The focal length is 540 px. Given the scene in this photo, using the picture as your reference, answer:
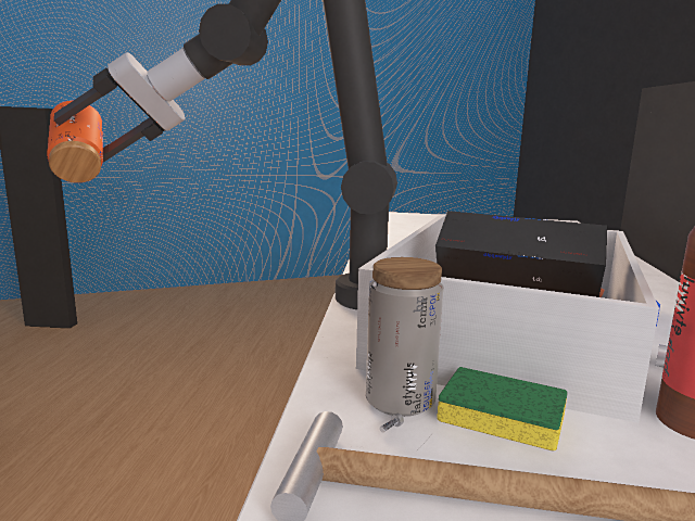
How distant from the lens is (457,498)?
1.343 feet

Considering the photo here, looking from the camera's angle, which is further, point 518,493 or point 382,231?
point 382,231

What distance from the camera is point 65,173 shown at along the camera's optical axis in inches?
32.43

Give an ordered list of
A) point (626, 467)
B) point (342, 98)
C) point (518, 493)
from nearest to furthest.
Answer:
point (518, 493) < point (626, 467) < point (342, 98)

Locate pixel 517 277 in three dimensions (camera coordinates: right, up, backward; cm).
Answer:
(21.5, -2.1, -66.9)

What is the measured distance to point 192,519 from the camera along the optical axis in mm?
1679

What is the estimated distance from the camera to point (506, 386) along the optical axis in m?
0.525

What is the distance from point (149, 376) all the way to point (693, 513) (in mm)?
2528

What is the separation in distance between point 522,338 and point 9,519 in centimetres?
179.0

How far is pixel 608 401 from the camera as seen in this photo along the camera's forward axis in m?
0.519

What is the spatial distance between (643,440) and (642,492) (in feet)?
0.406

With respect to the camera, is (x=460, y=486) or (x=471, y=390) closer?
(x=460, y=486)

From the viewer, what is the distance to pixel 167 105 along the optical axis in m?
0.845

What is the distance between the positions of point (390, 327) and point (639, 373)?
24.6 centimetres

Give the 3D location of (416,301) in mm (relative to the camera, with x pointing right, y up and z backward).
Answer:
(63, -37, -487)

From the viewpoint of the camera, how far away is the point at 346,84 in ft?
2.462

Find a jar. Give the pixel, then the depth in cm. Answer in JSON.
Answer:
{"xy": [76, 145], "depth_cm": 80.1}

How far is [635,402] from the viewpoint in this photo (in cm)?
50.9

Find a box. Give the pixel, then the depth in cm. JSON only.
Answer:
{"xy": [523, 252], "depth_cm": 64.4}
